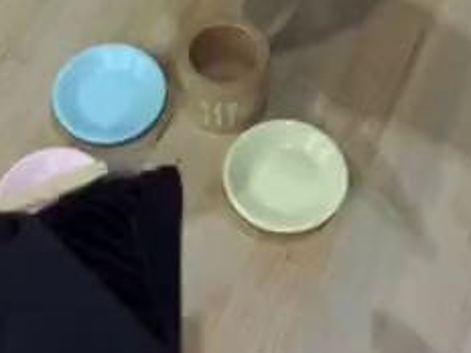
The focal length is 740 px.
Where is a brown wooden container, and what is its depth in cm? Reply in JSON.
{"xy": [222, 49], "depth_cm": 48.4}
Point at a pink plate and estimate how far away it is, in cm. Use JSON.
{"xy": [51, 161], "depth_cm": 49.4}
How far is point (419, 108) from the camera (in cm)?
50.6
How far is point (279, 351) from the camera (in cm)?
44.0
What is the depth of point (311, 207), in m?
0.471
